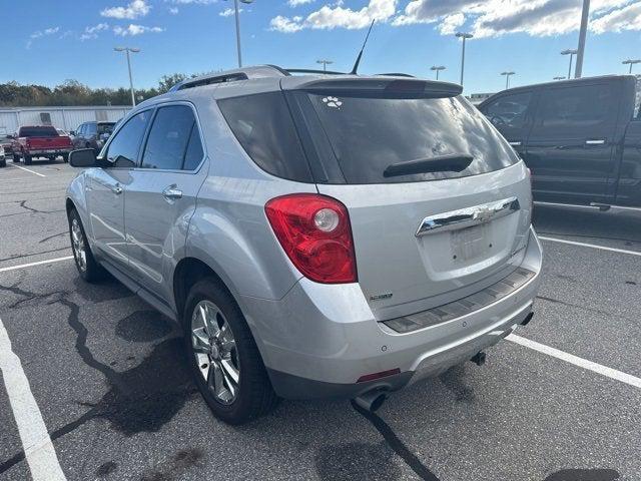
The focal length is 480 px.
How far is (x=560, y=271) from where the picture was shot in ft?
16.5

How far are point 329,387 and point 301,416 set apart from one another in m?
0.72

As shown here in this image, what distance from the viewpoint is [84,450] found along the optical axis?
8.02 feet

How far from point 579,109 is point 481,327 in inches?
209

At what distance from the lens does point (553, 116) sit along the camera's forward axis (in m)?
6.65

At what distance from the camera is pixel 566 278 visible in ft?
15.8

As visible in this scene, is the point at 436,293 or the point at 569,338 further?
the point at 569,338

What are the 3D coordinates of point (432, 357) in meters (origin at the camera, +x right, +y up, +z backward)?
(0.50, -0.53, -2.16)

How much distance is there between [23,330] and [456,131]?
12.0 feet

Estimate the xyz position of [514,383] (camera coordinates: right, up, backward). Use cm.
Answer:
(120, -88, -296)

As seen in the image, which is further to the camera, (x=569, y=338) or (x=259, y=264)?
(x=569, y=338)

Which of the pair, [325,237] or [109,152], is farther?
[109,152]

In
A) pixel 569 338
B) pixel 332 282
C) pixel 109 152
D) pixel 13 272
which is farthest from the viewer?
pixel 13 272

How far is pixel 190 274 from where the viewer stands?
2762 mm

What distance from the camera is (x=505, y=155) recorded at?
111 inches

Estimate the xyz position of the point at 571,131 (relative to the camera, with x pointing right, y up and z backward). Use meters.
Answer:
(3.37, 1.46, -6.43)

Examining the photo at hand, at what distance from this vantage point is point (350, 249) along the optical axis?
6.59 feet

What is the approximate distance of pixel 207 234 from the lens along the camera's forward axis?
2.41 metres

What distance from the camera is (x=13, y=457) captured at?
2416 millimetres

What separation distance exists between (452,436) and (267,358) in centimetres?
109

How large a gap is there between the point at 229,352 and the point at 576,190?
575cm

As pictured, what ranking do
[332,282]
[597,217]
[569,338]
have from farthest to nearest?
[597,217]
[569,338]
[332,282]

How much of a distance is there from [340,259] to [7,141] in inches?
1339
